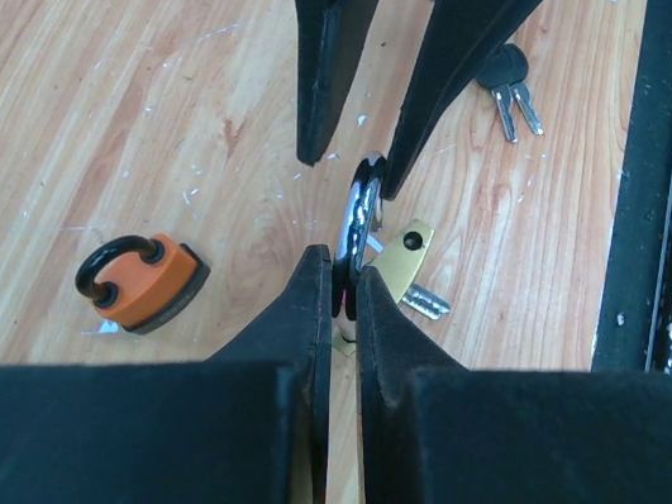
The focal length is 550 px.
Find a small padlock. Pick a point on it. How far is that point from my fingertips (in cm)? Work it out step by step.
Where the fingertips would meet: pixel (351, 274), depth ≈ 14.9 cm
Small padlock: pixel (152, 269), depth ≈ 23.1 cm
Ahead = object depth − fingertip depth = 23.1 − 14.9 = 8.2 cm
Right of the fingertips ≈ -8.5 cm
Down from the fingertips ≈ 0.8 cm
Distance = √(ahead² + right² + down²) = √(8.2² + (-8.5)² + 0.8²) = 11.8 cm
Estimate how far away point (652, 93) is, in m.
0.30
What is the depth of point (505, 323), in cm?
25.7
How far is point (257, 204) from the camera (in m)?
0.28
